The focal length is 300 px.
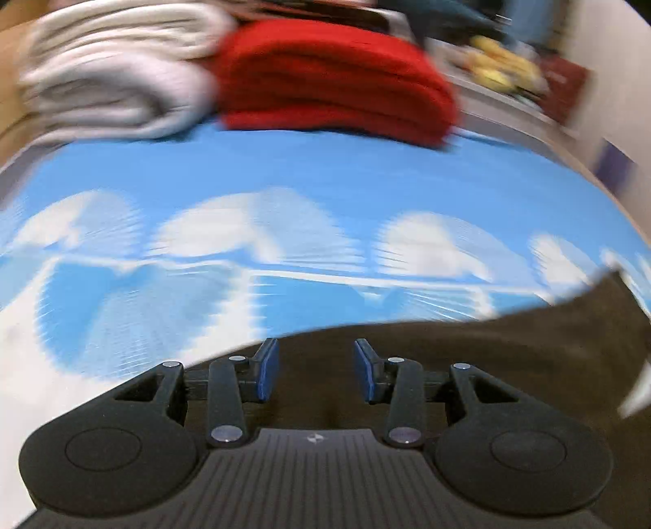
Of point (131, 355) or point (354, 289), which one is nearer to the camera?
point (131, 355)

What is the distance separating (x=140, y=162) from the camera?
1.629 ft

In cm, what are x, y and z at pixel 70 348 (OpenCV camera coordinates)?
(-26.4, 8.2, 23.3)

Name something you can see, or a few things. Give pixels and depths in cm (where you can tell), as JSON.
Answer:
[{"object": "brown pants", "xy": [488, 358]}, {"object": "folded red garment", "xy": [334, 81], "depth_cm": 54.7}]

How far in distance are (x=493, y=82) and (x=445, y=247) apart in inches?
43.00

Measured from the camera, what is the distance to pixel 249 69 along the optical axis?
1.671ft

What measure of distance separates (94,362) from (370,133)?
723 mm

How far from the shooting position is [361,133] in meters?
0.68

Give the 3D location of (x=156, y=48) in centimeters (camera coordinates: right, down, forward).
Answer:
(-36.1, -49.5, 46.1)

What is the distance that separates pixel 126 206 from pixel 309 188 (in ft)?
0.99

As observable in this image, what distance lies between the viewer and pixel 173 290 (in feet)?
1.02

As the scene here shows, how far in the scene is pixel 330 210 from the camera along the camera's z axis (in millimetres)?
447

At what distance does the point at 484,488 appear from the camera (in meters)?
0.04

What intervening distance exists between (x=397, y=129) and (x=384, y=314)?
0.53 m

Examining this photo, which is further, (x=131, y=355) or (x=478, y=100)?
(x=478, y=100)

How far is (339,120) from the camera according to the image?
63.6 centimetres

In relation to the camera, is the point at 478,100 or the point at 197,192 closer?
the point at 197,192

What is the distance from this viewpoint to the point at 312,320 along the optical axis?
0.31m
